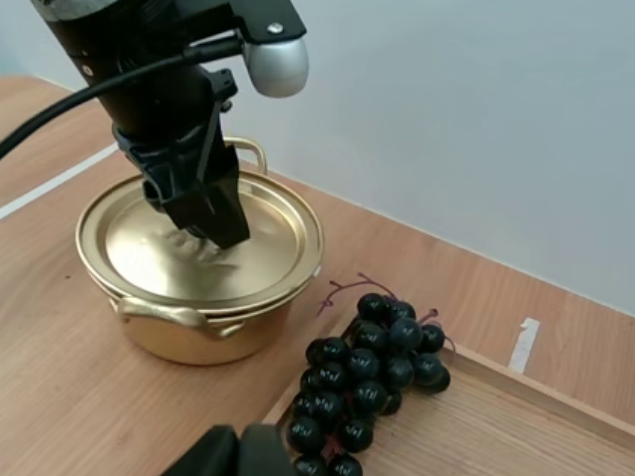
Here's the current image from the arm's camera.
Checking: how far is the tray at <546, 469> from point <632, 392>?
124 millimetres
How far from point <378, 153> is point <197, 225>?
254 millimetres
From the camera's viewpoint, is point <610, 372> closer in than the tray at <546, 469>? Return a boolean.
false
